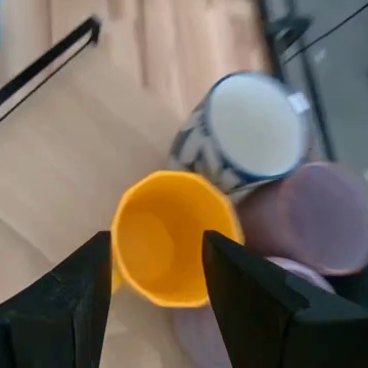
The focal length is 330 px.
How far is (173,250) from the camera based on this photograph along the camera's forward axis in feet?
0.993

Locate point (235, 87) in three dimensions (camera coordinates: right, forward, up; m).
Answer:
(0.037, 0.259, 0.072)

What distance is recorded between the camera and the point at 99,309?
0.259 ft

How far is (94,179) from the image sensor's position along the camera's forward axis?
0.305m

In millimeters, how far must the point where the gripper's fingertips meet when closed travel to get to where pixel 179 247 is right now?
190

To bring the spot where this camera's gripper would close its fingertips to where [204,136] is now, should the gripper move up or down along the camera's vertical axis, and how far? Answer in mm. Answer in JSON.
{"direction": "up", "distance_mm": 53}

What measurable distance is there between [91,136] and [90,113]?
0.024 meters

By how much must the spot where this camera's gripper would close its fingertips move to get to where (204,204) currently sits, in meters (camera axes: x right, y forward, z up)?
(0.021, 0.139, 0.005)

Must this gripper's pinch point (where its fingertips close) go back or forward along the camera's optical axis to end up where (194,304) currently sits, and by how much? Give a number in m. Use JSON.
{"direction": "forward", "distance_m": 0.098}

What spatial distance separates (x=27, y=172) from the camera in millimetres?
280

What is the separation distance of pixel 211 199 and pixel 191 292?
0.065 meters

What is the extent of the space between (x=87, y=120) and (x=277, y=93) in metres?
0.172

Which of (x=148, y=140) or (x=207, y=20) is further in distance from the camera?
(x=207, y=20)

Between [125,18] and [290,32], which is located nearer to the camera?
[125,18]

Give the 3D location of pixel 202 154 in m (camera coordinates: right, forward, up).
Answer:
(0.012, 0.255, 0.022)

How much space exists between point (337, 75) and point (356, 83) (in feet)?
0.424

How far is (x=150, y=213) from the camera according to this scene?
29.3cm

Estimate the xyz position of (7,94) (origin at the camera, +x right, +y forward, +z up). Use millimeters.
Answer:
(-144, 252, 74)

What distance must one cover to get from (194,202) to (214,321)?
3.29 inches

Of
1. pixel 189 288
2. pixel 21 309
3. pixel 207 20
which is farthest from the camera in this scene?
pixel 207 20

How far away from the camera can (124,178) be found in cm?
31.8

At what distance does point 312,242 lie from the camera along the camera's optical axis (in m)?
0.310

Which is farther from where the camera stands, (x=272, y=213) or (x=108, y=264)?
(x=272, y=213)

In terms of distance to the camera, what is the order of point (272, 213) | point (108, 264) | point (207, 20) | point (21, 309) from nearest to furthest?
point (21, 309) → point (108, 264) → point (272, 213) → point (207, 20)

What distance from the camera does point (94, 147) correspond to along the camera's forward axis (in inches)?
12.32

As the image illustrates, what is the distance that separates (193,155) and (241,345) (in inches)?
7.66

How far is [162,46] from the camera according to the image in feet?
1.827
